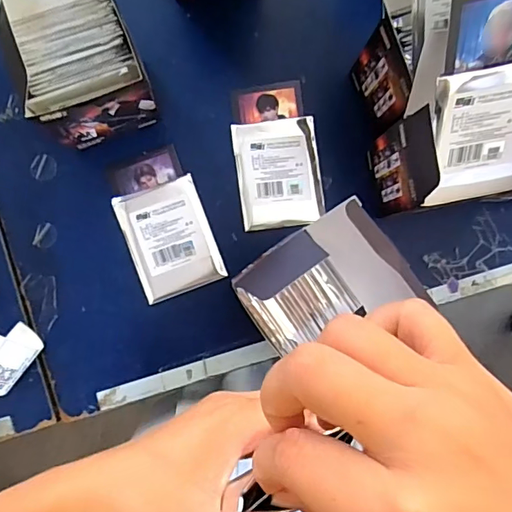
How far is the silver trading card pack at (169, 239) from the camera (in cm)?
45.3
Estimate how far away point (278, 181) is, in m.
0.455
